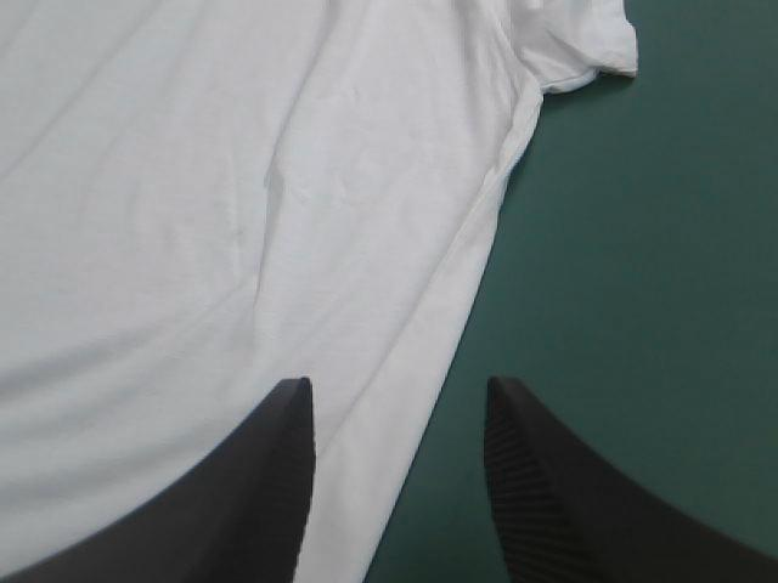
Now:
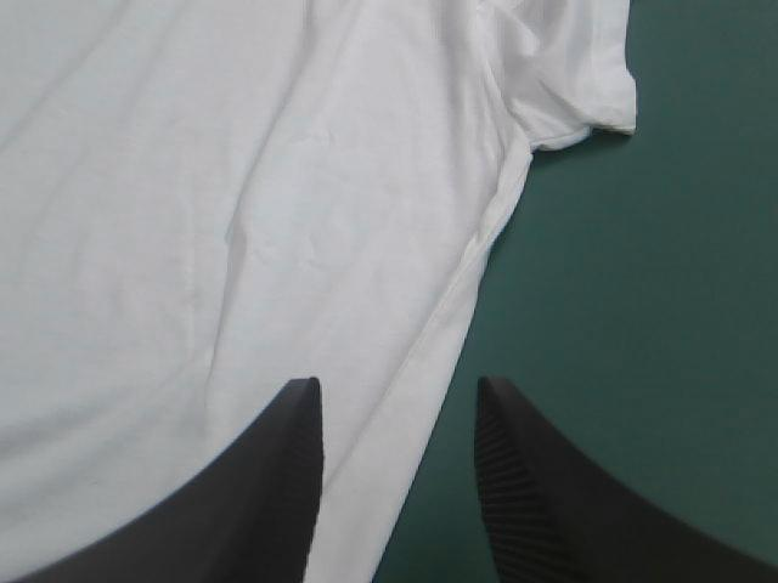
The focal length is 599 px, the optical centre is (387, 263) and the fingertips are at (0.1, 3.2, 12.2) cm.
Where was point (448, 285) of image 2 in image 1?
[470, 209]
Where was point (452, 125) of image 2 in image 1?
[468, 77]
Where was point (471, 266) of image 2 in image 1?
[490, 193]
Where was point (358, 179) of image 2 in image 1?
[382, 127]
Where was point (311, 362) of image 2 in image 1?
[347, 285]
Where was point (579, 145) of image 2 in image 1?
[586, 87]
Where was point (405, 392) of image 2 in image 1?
[435, 303]
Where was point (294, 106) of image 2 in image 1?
[322, 68]
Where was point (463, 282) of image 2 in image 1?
[484, 206]
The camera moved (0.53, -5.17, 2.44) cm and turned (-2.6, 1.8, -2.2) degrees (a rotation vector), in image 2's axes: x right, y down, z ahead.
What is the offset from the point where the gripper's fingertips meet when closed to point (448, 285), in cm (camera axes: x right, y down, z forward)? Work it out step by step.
Match in image 1: (470, 209)
Lens distortion: small
Corrected for the turn = (470, 209) rotated by (2.6, -1.8, 2.2) degrees = (454, 185)
Disparity in y = 185 - 285 = -100 px
Pixels from centre = 185 - 263 = -78 px
Depth = (focal length * move down - pixels from centre * move ahead) / disparity = (599 * (-5.17) - (-78) * 2.44) / (-100) = (-3096.83 - (-190.32)) / (-100) = -2906.51 / (-100) = 29.1 cm
Right of the camera = (x - centre x) * depth / focal length = (448 - 387) * 29.1 / 599 = 3.0 cm
Down from the camera = (y - centre y) * depth / focal length = (285 - 263) * 29.1 / 599 = 1.1 cm
Offset = (right, down, depth) - fingertips = (3.0, 1.1, 29.1) - (0.1, 3.2, 12.2) = (2.9, -2.1, 16.9) cm
Is that point where the fingertips would close? no
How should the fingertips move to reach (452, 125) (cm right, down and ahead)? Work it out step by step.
Match in image 1: (468, 77)
Lens distortion: small
Corrected for the turn = (468, 77) rotated by (2.6, -1.8, 2.2) degrees = (458, 51)
Disparity in y = 51 - 125 = -74 px
Pixels from centre = 51 - 263 = -212 px
Depth = (focal length * move down - pixels from centre * move ahead) / disparity = (599 * (-5.17) - (-212) * 2.44) / (-74) = (-3096.83 - (-517.28)) / (-74) = -2579.55 / (-74) = 34.9 cm
Right of the camera = (x - centre x) * depth / focal length = (452 - 387) * 34.9 / 599 = 3.8 cm
Down from the camera = (y - centre y) * depth / focal length = (125 - 263) * 34.9 / 599 = -8.0 cm
Offset = (right, down, depth) - fingertips = (3.8, -8.0, 34.9) - (0.1, 3.2, 12.2) = (3.7, -11.2, 22.7) cm
Is that point where the fingertips would close? no
